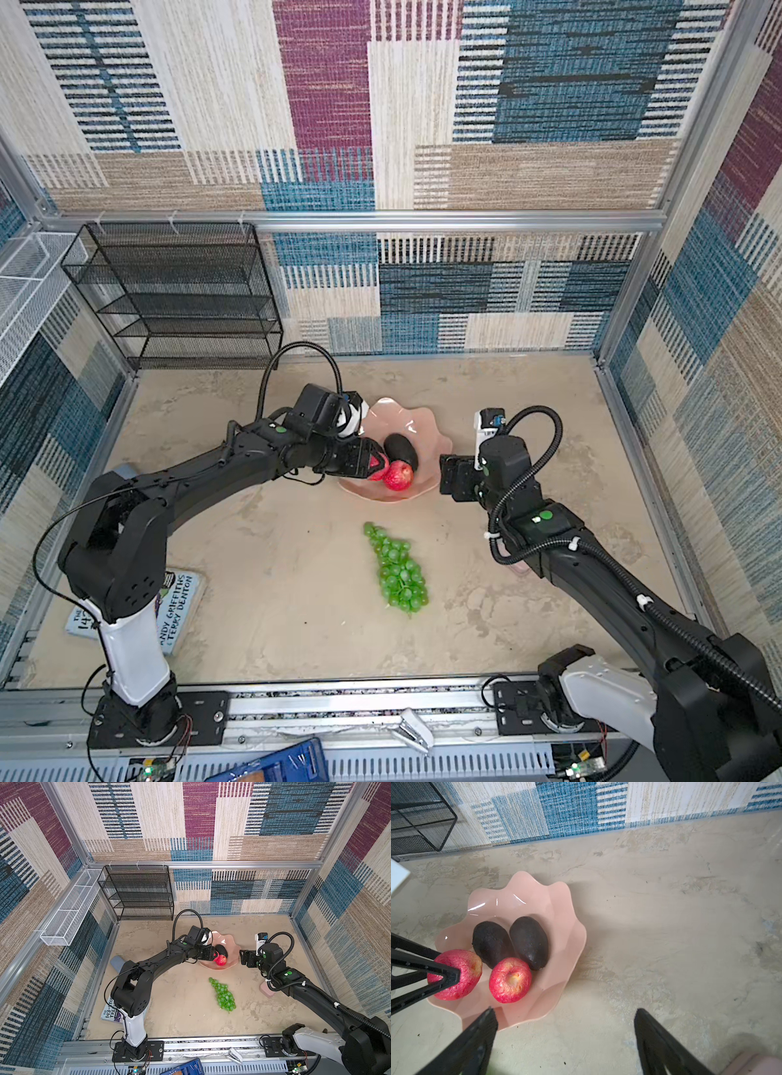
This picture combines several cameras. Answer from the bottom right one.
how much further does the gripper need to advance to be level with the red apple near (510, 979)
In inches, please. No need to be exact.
4
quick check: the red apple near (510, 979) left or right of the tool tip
left
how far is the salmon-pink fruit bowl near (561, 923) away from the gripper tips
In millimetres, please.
198
